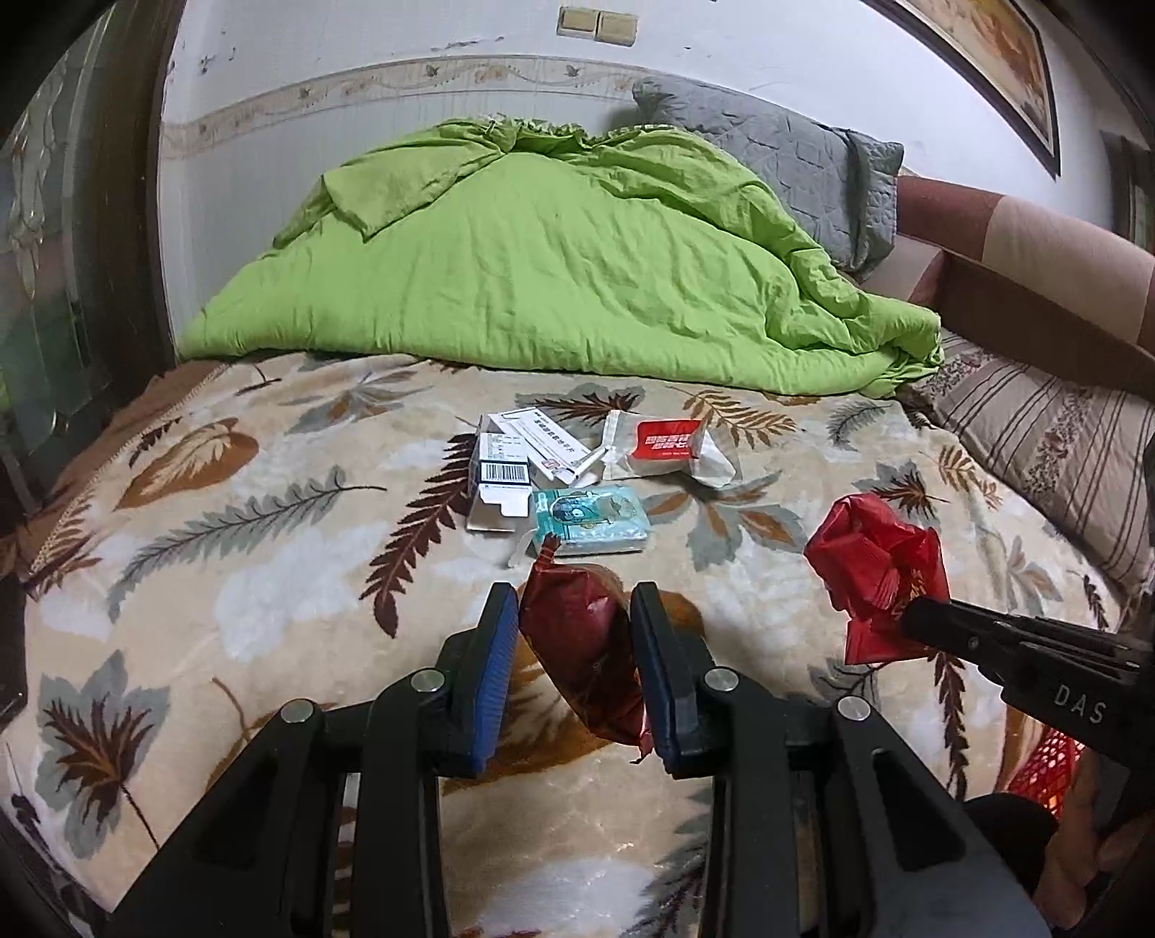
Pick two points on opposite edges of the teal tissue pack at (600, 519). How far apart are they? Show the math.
Real size: about 7.5 cm
Endpoints: (535, 524), (646, 517)
Size in the image = sqrt((646 - 535)^2 + (524 - 517)^2) = 111 px
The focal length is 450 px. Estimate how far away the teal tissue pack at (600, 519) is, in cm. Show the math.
Depth = focal length * real size / size in the image = 450 * 7.5 / 111 = 30.4 cm
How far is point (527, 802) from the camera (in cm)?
14.7
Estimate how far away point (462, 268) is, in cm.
52.9
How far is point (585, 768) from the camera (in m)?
0.16
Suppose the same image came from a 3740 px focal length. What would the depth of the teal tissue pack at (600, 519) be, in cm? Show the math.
Depth = focal length * real size / size in the image = 3740 * 7.5 / 111 = 252.7 cm
